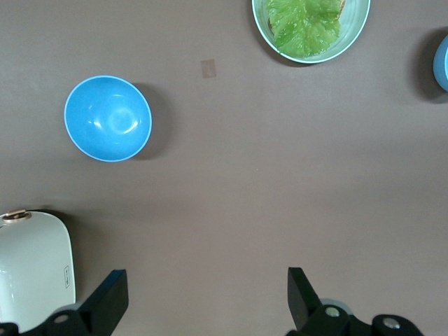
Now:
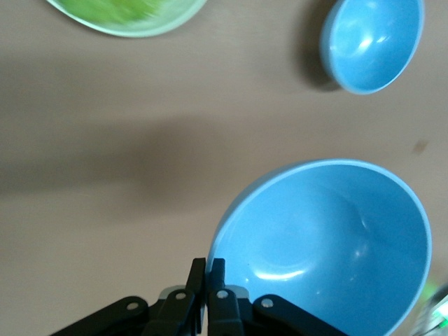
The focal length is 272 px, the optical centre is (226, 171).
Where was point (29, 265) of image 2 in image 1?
[211, 218]
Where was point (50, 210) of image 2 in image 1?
[234, 177]
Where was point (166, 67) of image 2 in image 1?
[322, 84]
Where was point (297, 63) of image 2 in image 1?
[413, 82]
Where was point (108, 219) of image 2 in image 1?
[268, 190]
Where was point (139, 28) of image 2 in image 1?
[313, 59]
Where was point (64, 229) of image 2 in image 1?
[239, 193]
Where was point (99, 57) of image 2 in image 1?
[284, 77]
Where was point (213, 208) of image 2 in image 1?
[342, 193]
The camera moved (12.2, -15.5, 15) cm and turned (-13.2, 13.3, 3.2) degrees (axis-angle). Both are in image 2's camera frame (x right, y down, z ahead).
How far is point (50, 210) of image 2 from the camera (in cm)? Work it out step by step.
In image 1: (234, 177)
Lens distortion: small
Corrected for the turn = (234, 177) rotated by (13.2, -13.3, -3.2) degrees = (168, 114)
Disparity in x = 168 - 50 = 118 px
Pixels from centre = 168 - 226 = -58 px
Depth = (focal length × move right - pixels from centre × move ahead) / disparity = (272 × 12.2 - (-58) × 15) / 118 = (3318.4 - (-870)) / 118 = 4188.4 / 118 = 35.5 cm
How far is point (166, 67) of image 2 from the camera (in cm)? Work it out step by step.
In image 1: (322, 84)
Lens distortion: small
Corrected for the turn = (322, 84) rotated by (13.2, -13.3, -3.2) degrees = (255, 11)
Disparity in x = 255 - 166 = 89 px
Pixels from centre = 255 - 226 = 29 px
Depth = (focal length × move right - pixels from centre × move ahead) / disparity = (272 × 12.2 - 29 × 15) / 89 = (3318.4 - 435) / 89 = 2883.4 / 89 = 32.4 cm
